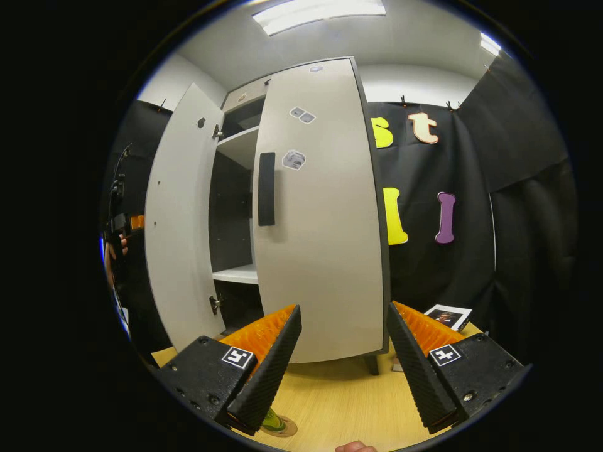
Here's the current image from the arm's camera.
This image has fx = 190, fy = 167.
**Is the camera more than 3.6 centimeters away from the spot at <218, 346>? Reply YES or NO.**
YES

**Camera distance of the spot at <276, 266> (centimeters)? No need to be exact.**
28 centimeters

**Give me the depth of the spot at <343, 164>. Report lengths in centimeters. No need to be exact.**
29 centimeters

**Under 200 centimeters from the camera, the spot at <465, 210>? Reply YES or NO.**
YES

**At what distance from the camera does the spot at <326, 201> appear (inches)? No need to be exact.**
11 inches

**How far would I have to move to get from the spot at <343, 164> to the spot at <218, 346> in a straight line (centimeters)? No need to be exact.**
31 centimeters

